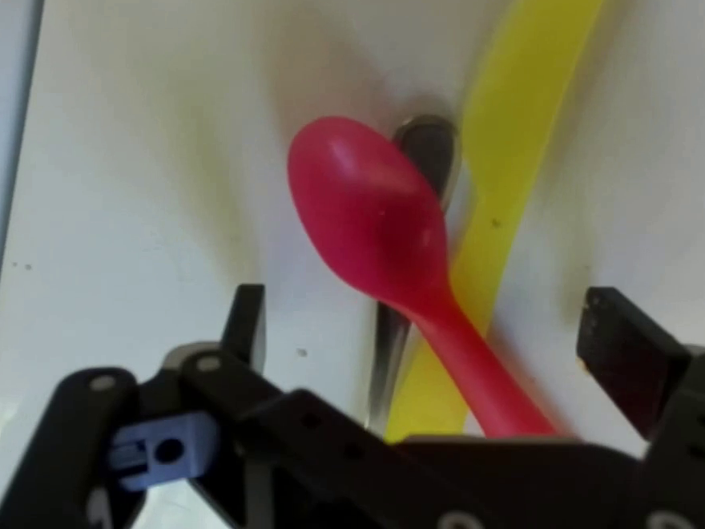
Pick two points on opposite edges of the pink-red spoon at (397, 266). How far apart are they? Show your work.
True span ≈ 9.0 cm
Edge pixels: (322, 118), (471, 409)
Span in pixels = √((471 - 322)² + (409 - 118)²) = 327 px
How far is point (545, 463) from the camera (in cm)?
9.1
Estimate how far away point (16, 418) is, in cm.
17.7
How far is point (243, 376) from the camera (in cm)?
11.1
